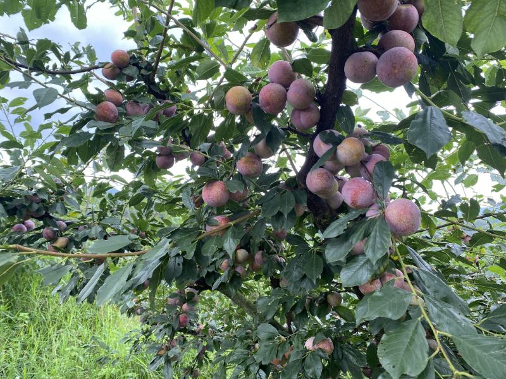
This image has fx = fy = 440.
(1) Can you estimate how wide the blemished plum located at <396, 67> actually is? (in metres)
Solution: 0.047
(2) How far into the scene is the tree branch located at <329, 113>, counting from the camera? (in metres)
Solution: 0.647
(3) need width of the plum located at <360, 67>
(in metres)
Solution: 0.046
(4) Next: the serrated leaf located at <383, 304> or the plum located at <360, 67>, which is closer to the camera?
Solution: serrated leaf
